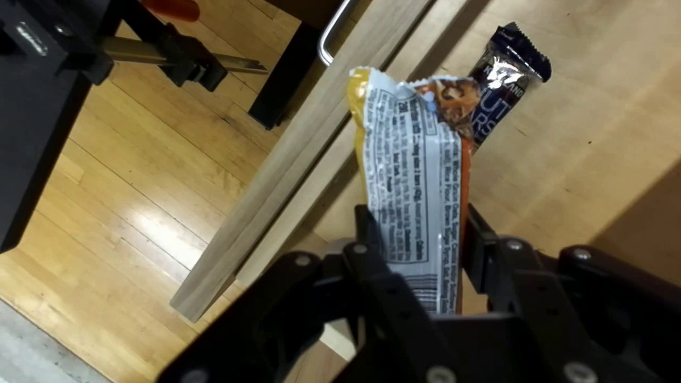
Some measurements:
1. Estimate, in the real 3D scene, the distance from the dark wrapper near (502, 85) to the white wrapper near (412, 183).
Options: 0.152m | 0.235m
0.152m
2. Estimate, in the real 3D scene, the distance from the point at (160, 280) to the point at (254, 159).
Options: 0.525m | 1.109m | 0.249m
0.525m
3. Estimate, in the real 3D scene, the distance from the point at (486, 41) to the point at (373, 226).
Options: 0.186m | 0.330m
0.186m
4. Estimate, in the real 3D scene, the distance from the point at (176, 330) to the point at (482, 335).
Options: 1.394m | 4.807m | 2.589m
1.394m
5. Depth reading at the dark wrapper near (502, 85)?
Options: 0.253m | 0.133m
0.253m
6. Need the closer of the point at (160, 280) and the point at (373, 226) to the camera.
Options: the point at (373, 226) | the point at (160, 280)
the point at (373, 226)
